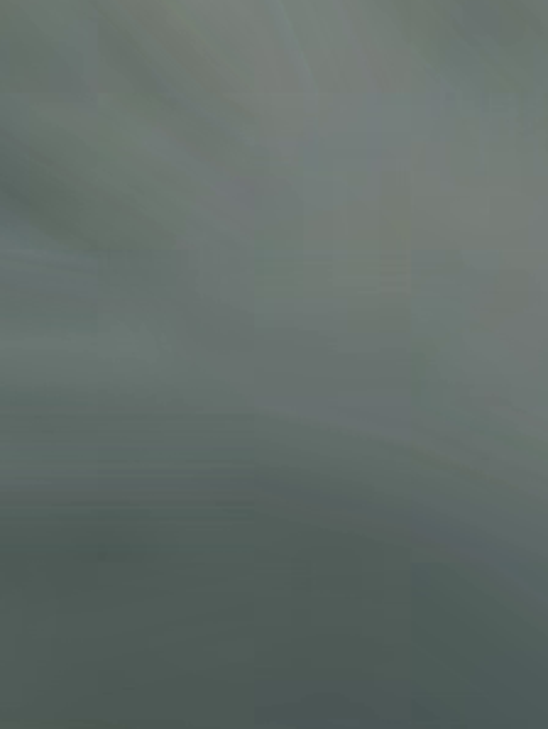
If I'm looking through this camera, how far away is the spot at [199, 622]? Give it in inches. A rough figure will do. Just the number.
5
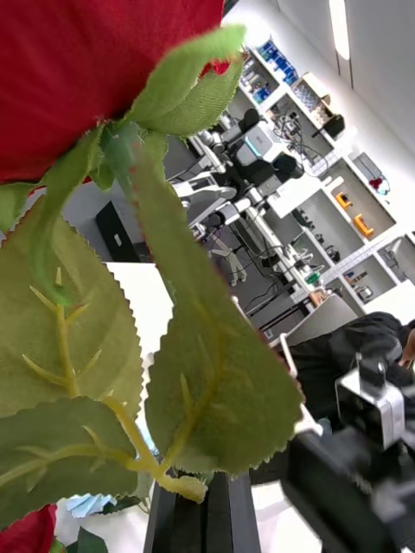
If I'm looking through this camera, how far away is the spot at [339, 312]? Give it in inches. A rough figure will do. Just the number.
62
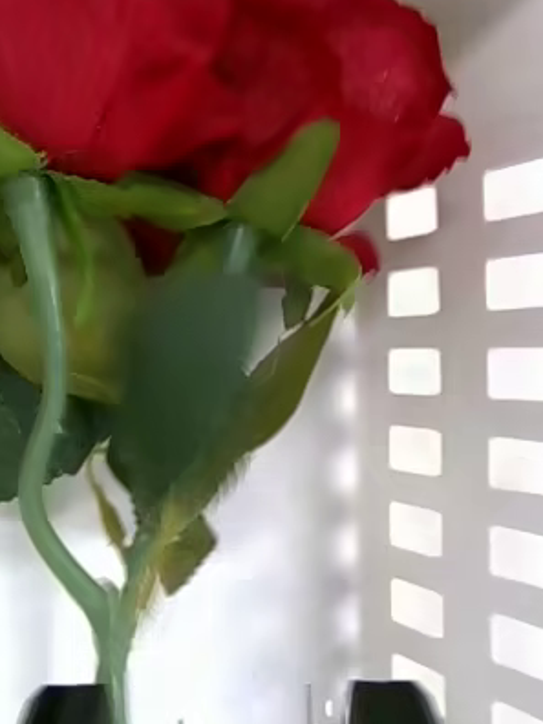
If I'm looking through this camera, how far away is the spot at [529, 467]? Give it in inches. A rough figure will do. Just the number.
8
